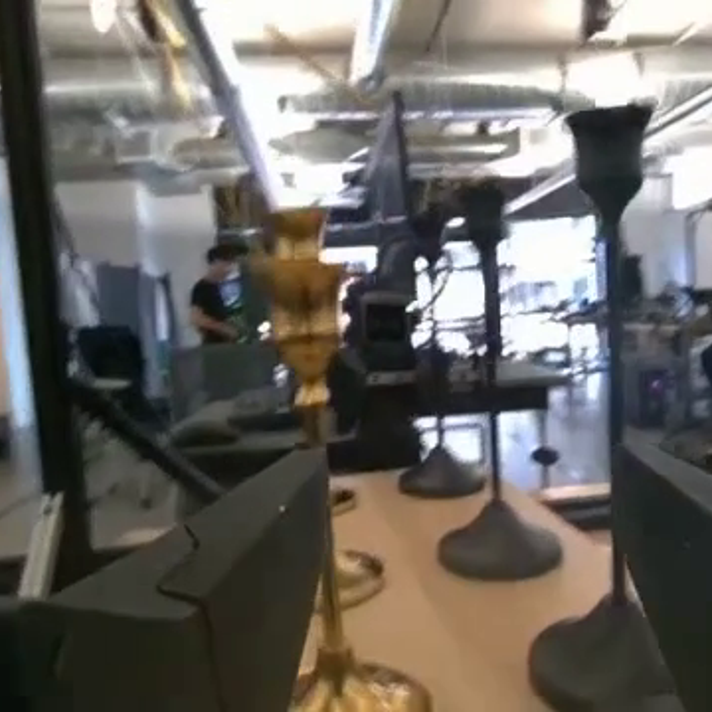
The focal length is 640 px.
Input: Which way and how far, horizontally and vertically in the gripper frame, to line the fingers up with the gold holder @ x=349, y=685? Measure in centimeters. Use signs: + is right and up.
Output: [-3.4, -13.0]
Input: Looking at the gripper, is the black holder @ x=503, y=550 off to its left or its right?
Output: right
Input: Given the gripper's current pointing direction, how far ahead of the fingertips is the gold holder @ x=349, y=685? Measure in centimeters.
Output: 7.4
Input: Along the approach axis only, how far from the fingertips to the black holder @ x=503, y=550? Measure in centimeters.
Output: 18.2
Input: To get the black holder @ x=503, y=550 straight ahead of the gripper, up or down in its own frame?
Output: down
